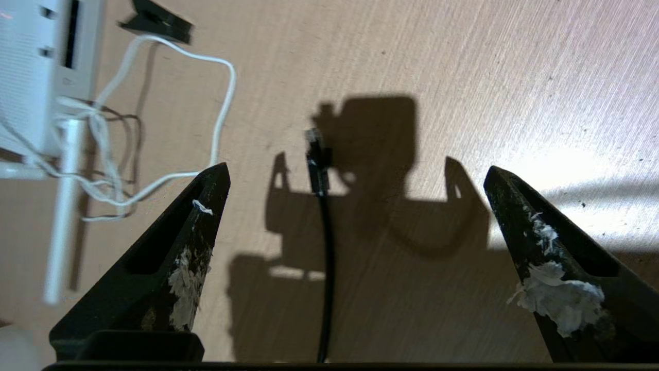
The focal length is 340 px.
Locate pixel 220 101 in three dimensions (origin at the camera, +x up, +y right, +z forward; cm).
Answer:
(6.6, -8.0, 24.7)

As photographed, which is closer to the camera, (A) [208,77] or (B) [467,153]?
(B) [467,153]

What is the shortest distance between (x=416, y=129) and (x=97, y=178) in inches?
11.01

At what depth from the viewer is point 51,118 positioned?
274 millimetres

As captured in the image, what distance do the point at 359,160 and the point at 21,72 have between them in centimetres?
28.8

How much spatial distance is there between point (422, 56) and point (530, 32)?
0.182ft

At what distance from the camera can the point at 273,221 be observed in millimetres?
240

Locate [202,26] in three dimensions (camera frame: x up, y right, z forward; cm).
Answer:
(12.3, -9.5, 24.8)

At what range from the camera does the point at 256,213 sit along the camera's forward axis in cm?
24.4

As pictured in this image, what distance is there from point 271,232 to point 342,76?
118 millimetres

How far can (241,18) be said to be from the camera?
0.239 m

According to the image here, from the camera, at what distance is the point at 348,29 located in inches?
8.22

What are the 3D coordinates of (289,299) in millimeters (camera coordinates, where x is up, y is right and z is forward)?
(-78, -29, 240)

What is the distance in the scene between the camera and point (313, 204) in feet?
0.744

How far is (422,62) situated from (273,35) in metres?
0.104

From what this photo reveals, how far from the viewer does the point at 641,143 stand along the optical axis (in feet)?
0.529

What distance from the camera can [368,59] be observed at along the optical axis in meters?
0.206

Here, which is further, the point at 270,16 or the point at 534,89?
the point at 270,16

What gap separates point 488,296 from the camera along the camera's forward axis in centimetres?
19.1

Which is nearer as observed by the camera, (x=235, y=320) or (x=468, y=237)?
(x=468, y=237)

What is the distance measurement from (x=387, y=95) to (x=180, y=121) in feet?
0.536
